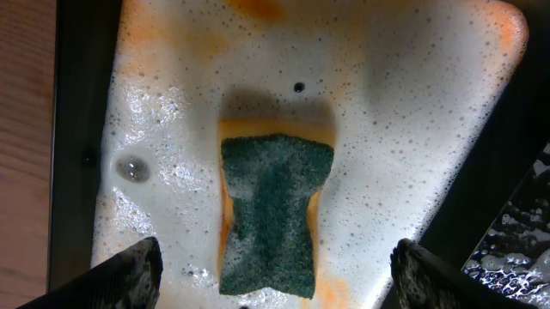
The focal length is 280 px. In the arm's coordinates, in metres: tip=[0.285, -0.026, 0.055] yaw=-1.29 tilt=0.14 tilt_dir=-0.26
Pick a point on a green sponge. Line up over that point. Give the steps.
Green sponge: pixel (273, 206)
Spot straight below the gripper: (269, 200)
Gap right in the picture ≈ 0.001 m
Gap up in the picture ≈ -0.002 m
Picture right, in the arm's axes = (cos(yaw), sin(yaw)) = (cos(-1.29), sin(-1.29)) = (0.277, -0.961)
Picture up, in the arm's axes = (-sin(yaw), cos(yaw)) = (0.961, 0.277)
Move = gap right × picture right + gap up × picture up = 0.001 × (0.277, -0.961) + (-0.002) × (0.961, 0.277) = (-0.002, -0.002) m
New position = tip + move = (0.285, -0.026) + (-0.002, -0.002) = (0.283, -0.028) m
Distance to move = √((-0.002)² + (-0.002)²) = 0.003 m
Lined up to begin with (within 0.02 m)? 0.003 < 0.02, so yes
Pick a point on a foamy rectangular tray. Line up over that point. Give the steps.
Foamy rectangular tray: pixel (76, 138)
Spot straight below the gripper: (269, 200)
Gap right in the picture ≈ -0.098 m
Gap up in the picture ≈ 0.023 m
Picture right, in the arm's axes = (cos(yaw), sin(yaw)) = (cos(-1.29), sin(-1.29)) = (0.277, -0.961)
Picture up, in the arm's axes = (-sin(yaw), cos(yaw)) = (0.961, 0.277)
Move = gap right × picture right + gap up × picture up = -0.098 × (0.277, -0.961) + 0.023 × (0.961, 0.277) = (-0.005, 0.101) m
New position = tip + move = (0.285, -0.026) + (-0.005, 0.101) = (0.280, 0.075) m
Distance to move = √((-0.005)² + 0.101²) = 0.101 m
Lined up to begin with (within 0.02 m)? 0.101 ≥ 0.02, so no
